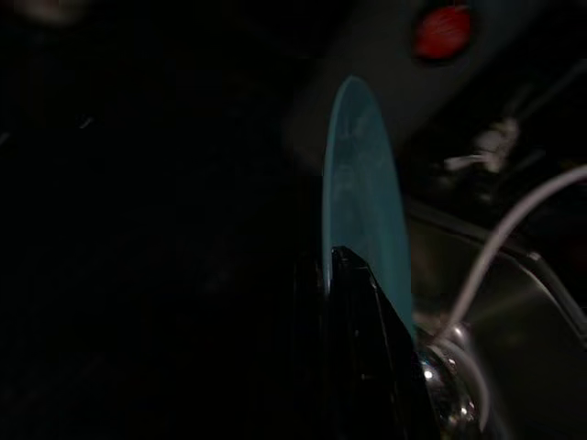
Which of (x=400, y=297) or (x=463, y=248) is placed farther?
(x=463, y=248)

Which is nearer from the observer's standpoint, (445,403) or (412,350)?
(412,350)

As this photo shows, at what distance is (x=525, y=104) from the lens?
0.467 metres

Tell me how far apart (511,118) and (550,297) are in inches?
12.01

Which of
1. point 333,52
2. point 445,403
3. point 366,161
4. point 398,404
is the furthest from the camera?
point 445,403

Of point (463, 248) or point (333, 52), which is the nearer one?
point (333, 52)

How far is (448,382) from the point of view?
500 millimetres

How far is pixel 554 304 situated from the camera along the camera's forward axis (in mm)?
590

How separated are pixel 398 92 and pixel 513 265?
436 millimetres

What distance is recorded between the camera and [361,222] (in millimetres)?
216

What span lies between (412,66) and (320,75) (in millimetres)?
90

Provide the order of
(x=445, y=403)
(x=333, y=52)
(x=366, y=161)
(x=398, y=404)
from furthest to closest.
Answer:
(x=445, y=403) → (x=333, y=52) → (x=366, y=161) → (x=398, y=404)

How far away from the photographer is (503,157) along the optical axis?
1.543 feet

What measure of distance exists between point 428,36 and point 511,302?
52.3 cm

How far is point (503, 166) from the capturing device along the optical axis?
1.561 feet

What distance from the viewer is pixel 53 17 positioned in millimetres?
274

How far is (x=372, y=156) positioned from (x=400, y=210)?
0.043m

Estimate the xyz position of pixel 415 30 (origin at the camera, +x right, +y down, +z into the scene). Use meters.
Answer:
(0.084, -0.134, 0.265)

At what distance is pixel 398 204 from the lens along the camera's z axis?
0.234 meters

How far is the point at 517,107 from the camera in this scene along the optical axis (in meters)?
0.474

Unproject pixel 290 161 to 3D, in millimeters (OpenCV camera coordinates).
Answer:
(-7, -52, 348)

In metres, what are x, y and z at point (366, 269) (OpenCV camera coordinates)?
(0.016, 0.012, 0.088)

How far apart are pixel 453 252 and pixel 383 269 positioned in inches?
12.44
